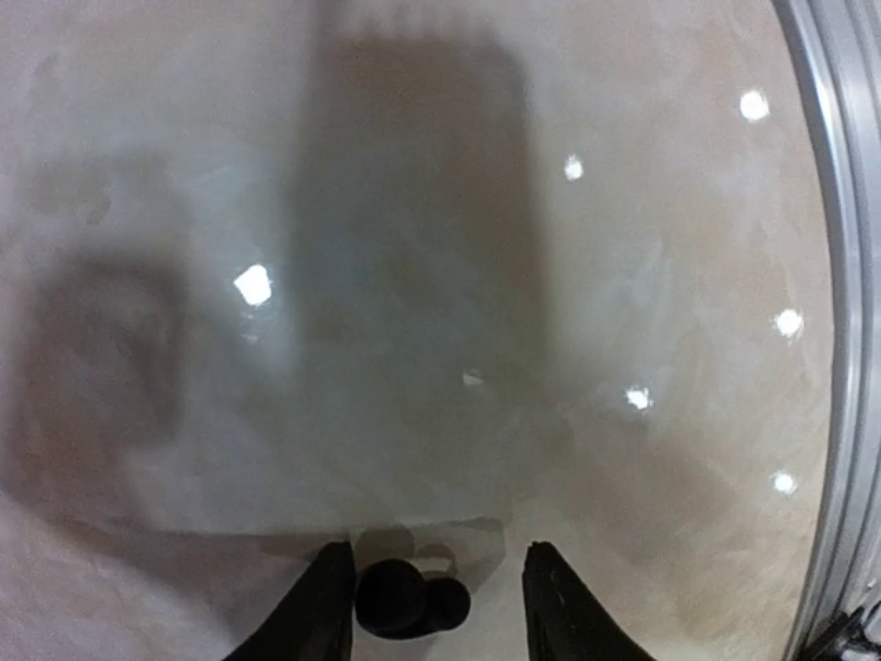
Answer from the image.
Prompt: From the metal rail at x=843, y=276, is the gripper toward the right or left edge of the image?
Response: left

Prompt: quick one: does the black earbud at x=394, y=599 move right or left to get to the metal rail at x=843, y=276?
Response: right

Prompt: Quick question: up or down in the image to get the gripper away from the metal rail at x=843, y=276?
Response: down

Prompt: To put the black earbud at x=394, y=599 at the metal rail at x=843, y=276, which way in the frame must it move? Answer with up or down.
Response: up

